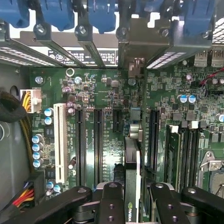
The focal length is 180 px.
<question>What is the distance between the camera and the surface at (32, 37)? Reply in plain English.</question>
<answer>The z-distance from the camera to the surface at (32, 37) is 10.0 cm.</answer>
<question>is the surface at (16, 201) behind the surface at (161, 159) depth-wise
(Y/N)</question>
<answer>N</answer>
<question>How long would a straight line from the surface at (156, 71) to the surface at (113, 155) be? Reply in plain English.</question>
<answer>A straight line from the surface at (156, 71) to the surface at (113, 155) would be 10.5 cm long.</answer>
<question>From the camera, how far is the surface at (215, 53)? Reply in plain English.</question>
<answer>The surface at (215, 53) has a depth from the camera of 17.6 cm.</answer>
<question>Which is at a greater distance from the camera, the surface at (167, 209) or the surface at (156, 71)? Reply in plain English.</question>
<answer>As for the surface at (167, 209) and the surface at (156, 71), the farther away is the surface at (156, 71).</answer>
